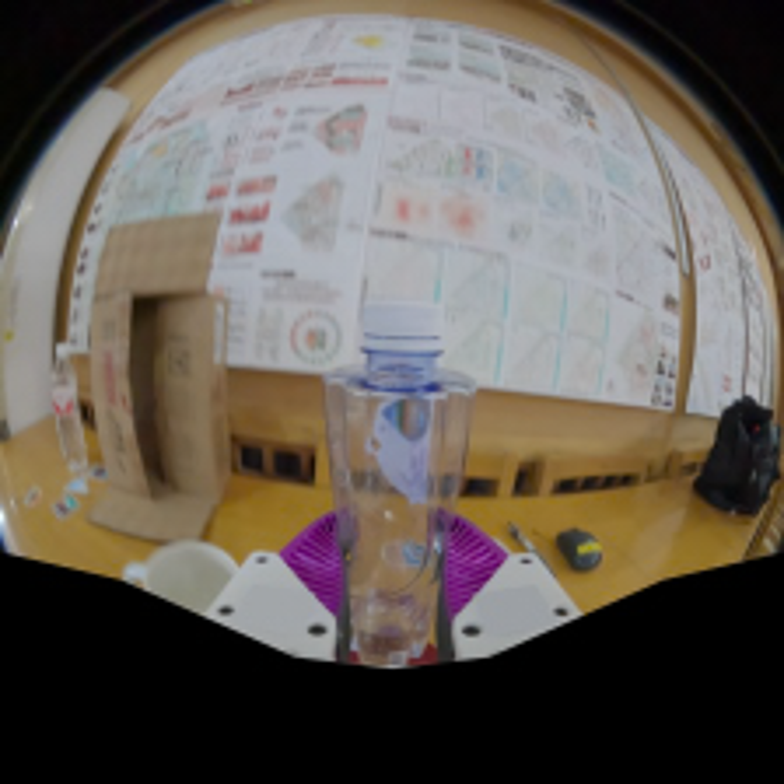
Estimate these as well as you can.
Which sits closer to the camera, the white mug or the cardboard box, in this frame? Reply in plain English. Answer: Measured from the camera, the closer of the white mug and the cardboard box is the white mug.
